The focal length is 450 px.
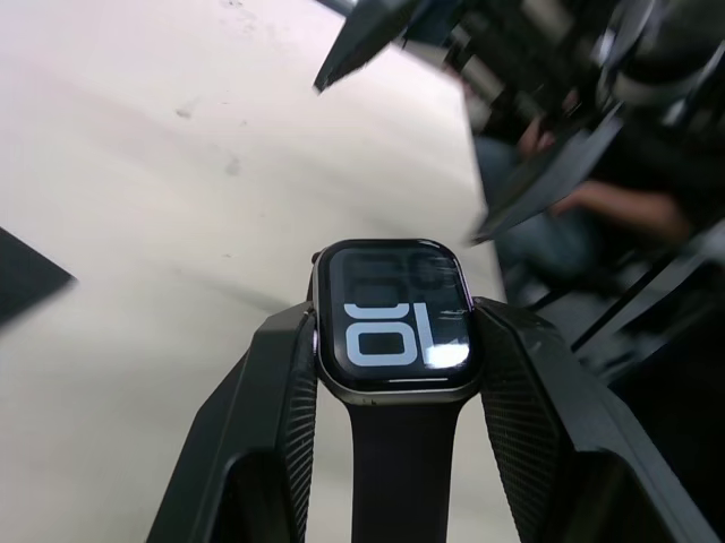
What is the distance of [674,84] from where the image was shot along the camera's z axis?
0.162m

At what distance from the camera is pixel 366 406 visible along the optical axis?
88mm

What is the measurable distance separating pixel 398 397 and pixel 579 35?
0.498 ft

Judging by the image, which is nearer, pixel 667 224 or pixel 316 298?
pixel 316 298

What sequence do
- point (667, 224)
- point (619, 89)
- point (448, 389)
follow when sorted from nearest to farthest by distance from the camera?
point (448, 389)
point (619, 89)
point (667, 224)

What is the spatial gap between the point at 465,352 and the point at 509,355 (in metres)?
0.014

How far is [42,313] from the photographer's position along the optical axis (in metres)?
0.183

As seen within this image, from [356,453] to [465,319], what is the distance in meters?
0.036

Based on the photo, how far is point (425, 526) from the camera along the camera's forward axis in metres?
0.090

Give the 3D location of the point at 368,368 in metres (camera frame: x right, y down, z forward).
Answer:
(0.001, 0.019, 0.087)

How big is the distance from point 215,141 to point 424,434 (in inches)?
11.40

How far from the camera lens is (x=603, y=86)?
0.543 feet

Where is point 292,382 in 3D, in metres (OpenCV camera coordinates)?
(-0.011, 0.017, 0.068)

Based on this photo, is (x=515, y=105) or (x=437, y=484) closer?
(x=437, y=484)

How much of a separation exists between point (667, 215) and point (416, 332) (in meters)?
0.993

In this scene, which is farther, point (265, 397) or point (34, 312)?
point (34, 312)

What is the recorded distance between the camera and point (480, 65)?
7.04 inches

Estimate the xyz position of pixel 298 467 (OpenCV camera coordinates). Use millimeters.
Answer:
(-10, 30, 67)

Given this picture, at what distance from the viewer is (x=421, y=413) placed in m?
0.089

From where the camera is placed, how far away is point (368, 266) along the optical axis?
0.343 feet

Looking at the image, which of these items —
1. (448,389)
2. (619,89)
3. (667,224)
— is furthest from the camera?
(667,224)

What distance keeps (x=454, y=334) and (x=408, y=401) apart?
17 mm

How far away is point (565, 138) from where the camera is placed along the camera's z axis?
0.172 metres
